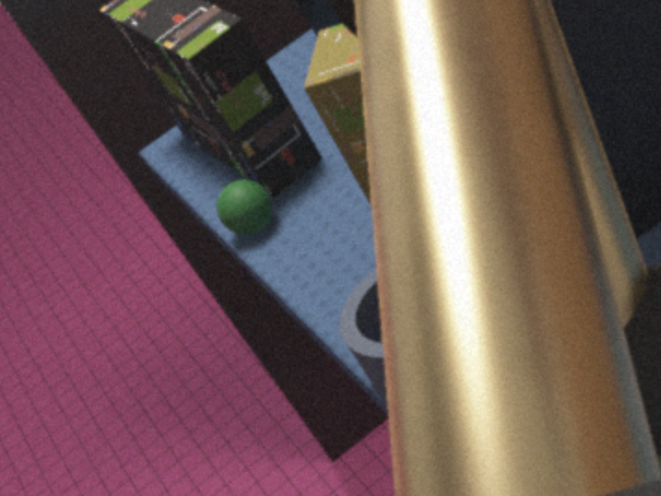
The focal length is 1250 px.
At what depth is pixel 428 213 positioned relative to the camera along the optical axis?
13.30 inches

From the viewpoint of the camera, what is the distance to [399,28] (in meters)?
0.40

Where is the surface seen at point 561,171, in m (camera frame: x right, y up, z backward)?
(0.066, 0.022, -0.351)

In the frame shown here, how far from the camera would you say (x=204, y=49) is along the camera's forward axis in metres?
1.03

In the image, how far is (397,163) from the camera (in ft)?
1.19

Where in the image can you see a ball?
[245, 208]

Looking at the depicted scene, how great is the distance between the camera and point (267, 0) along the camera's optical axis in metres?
1.57

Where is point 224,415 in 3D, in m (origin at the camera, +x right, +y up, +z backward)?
(-0.177, -0.282, -2.111)

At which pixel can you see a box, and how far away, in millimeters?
(213,82), 1047 millimeters

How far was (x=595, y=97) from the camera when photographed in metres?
0.80

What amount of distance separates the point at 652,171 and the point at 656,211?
0.03 metres

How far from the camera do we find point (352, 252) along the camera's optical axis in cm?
100.5

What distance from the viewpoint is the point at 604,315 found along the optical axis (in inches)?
12.40
